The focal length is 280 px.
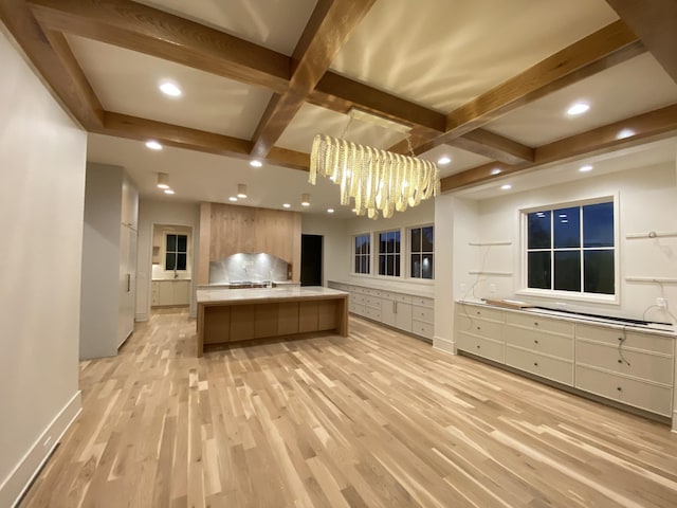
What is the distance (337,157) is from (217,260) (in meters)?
5.33

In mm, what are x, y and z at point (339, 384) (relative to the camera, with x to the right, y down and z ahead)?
(6, 1427, 3102)

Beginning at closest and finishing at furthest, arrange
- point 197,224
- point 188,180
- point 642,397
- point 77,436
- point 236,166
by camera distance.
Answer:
1. point 77,436
2. point 642,397
3. point 236,166
4. point 188,180
5. point 197,224

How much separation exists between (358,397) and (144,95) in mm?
3169

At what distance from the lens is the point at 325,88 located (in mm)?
1803

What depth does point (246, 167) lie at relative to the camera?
3.73 m

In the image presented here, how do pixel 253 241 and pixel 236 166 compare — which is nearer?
pixel 236 166

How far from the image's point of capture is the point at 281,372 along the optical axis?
342 centimetres

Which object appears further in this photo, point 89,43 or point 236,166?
point 236,166

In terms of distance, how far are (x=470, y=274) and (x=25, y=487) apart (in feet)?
15.9

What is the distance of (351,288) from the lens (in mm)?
7148

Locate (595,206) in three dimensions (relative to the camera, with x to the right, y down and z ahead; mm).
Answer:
(3052, -560, 3377)

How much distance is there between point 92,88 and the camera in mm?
2043

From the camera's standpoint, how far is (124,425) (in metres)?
2.28

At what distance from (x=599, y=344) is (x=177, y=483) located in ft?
12.3

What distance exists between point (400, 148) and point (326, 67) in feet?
4.83

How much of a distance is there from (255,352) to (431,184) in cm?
334

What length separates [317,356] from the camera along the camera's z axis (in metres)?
4.02

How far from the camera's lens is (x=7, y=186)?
1458mm

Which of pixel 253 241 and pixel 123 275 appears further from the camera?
pixel 253 241

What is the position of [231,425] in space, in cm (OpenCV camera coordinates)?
(-87, 139, 230)

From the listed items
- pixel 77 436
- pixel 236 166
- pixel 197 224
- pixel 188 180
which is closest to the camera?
pixel 77 436

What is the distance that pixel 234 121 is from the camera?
251cm
